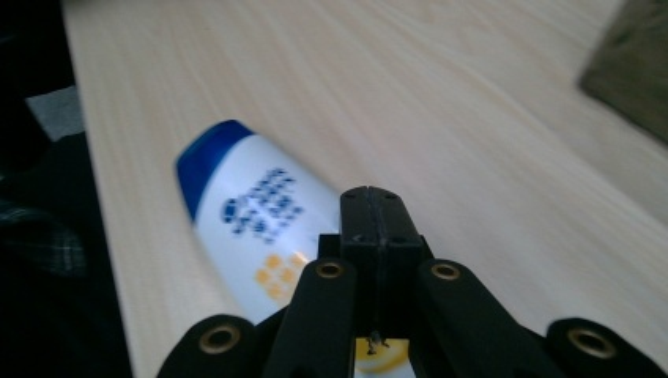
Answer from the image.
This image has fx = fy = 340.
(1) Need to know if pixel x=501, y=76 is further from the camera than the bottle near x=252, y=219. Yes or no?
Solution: Yes.
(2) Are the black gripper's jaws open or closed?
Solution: Closed
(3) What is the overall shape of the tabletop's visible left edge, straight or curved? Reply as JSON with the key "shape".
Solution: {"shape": "straight"}
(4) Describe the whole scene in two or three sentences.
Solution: A white bottle with a dark blue cap and blue and yellow markings lies on a pale wooden tabletop, partly hidden behind a black gripper. A brownish object shows at the upper right corner of the view. Beyond the table's left edge, the area is mostly dark.
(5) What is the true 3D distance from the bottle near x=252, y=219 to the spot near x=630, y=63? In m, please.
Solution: The distance of the bottle near x=252, y=219 from the spot near x=630, y=63 is about 0.183 m.
